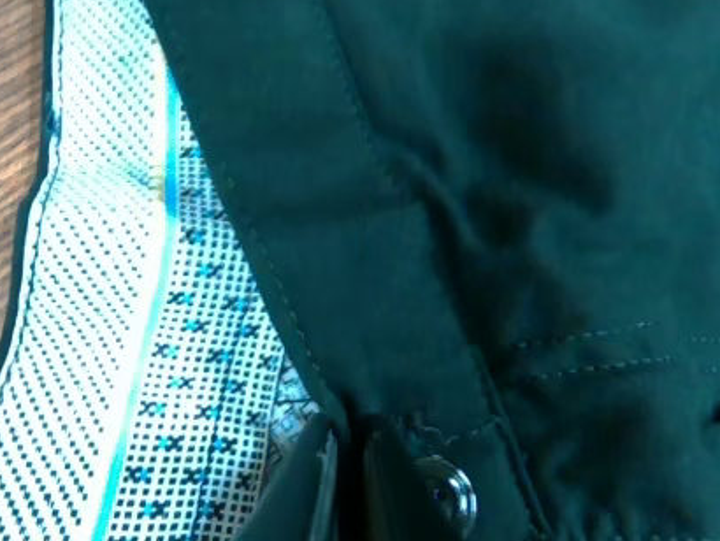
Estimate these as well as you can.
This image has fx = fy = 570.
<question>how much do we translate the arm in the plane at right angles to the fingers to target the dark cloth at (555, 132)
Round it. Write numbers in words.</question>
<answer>Right: four centimetres, up: four centimetres</answer>
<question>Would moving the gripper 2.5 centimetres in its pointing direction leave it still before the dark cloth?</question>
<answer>Yep</answer>
